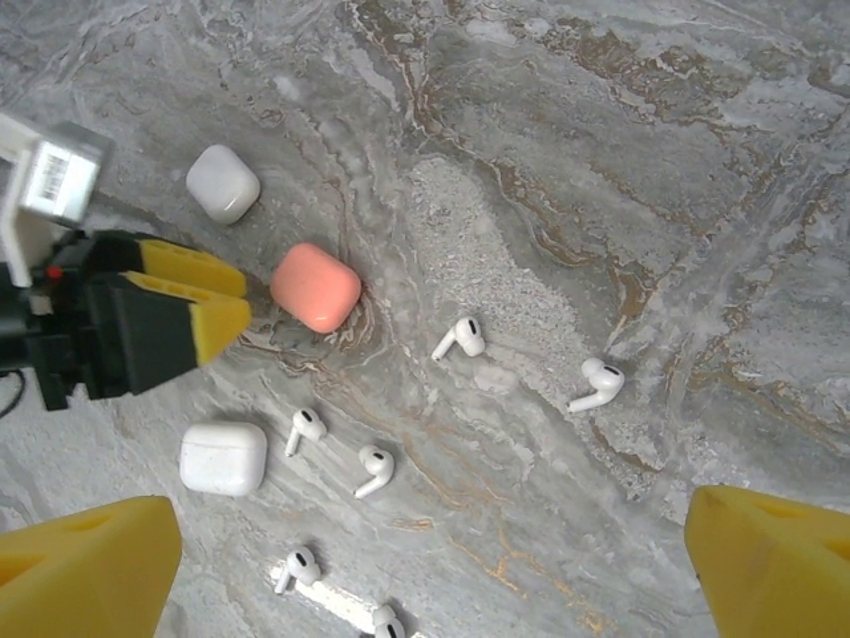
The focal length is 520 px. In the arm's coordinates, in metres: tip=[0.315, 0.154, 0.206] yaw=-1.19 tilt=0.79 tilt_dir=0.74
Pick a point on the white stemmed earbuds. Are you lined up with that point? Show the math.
White stemmed earbuds: pixel (460, 336)
Where the gripper would land, going straight down: (557, 483)
Offset right in the picture ≈ -0.044 m
Offset up in the picture ≈ 0.079 m
Picture right, in the arm's axes = (cos(yaw), sin(yaw)) = (cos(-1.19), sin(-1.19)) = (0.372, -0.928)
Picture up, in the arm's axes = (-sin(yaw), cos(yaw)) = (0.928, 0.372)
Move = offset right × picture right + offset up × picture up = -0.044 × (0.372, -0.928) + 0.079 × (0.928, 0.372) = (0.057, 0.070) m
New position = tip + move = (0.315, 0.154) + (0.057, 0.070) = (0.372, 0.224) m
Length of the move = √(0.057² + 0.070²) = 0.090 m
Lined up (within 0.02 m)? 0.090 ≥ 0.02, so no
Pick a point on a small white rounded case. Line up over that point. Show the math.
Small white rounded case: pixel (222, 182)
Where the gripper would land, going straight down: (557, 483)
Offset right in the picture ≈ -0.210 m
Offset up in the picture ≈ 0.207 m
Picture right, in the arm's axes = (cos(yaw), sin(yaw)) = (cos(-1.19), sin(-1.19)) = (0.372, -0.928)
Picture up, in the arm's axes = (-sin(yaw), cos(yaw)) = (0.928, 0.372)
Move = offset right × picture right + offset up × picture up = -0.210 × (0.372, -0.928) + 0.207 × (0.928, 0.372) = (0.114, 0.272) m
New position = tip + move = (0.315, 0.154) + (0.114, 0.272) = (0.429, 0.426) m
Length of the move = √(0.114² + 0.272²) = 0.295 m
Lined up before moving (within 0.02 m)? 0.295 ≥ 0.02, so no
